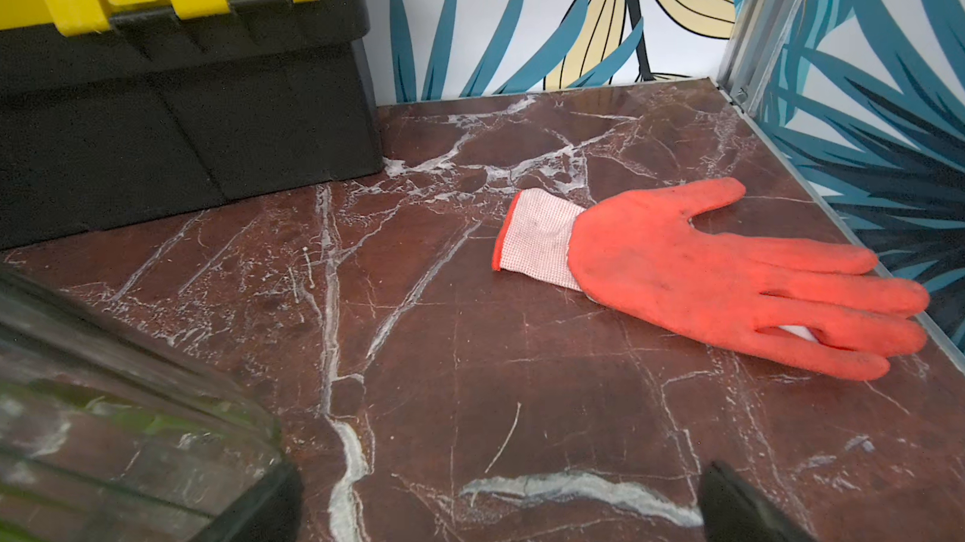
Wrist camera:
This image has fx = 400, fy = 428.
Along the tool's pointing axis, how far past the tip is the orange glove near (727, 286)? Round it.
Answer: Close to 0.13 m.
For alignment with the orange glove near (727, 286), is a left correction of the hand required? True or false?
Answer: false
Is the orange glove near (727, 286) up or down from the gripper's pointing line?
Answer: Go down.
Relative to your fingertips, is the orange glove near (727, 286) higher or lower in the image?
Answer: The orange glove near (727, 286) is higher in the image.
